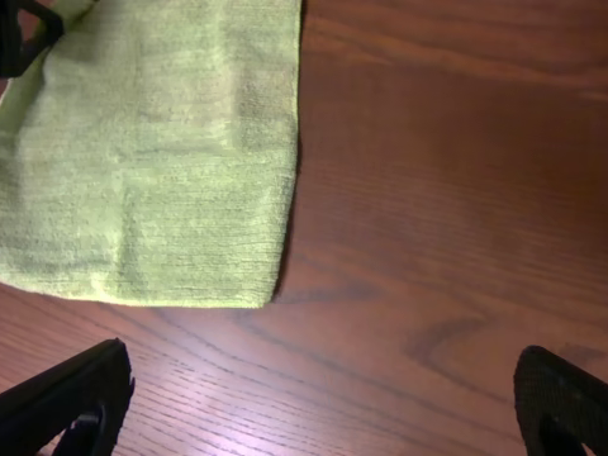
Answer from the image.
What is the distance between the camera and pixel (563, 248)?
A) 595 millimeters B) 1232 millimeters C) 287 millimeters
C)
For this image, determine the depth of pixel (160, 294).
A) 102 millimeters B) 187 millimeters C) 341 millimeters D) 622 millimeters
C)
Give an estimate of the distance between pixel (32, 199) and pixel (128, 91).
A) 279 millimeters B) 594 millimeters C) 131 millimeters D) 61 millimeters
C)
Which one is closer to the lens, pixel (284, 208) or pixel (32, 199), in this image?
A) pixel (284, 208) B) pixel (32, 199)
A)
distance from camera to pixel (234, 176)?
A) 341 millimeters B) 155 millimeters
A)
distance camera pixel (298, 117)
A) 342 millimeters B) 700 millimeters
A)
If I'm looking through this camera, how far away is pixel (128, 91)?
A) 751 millimeters B) 189 millimeters C) 377 millimeters
C)
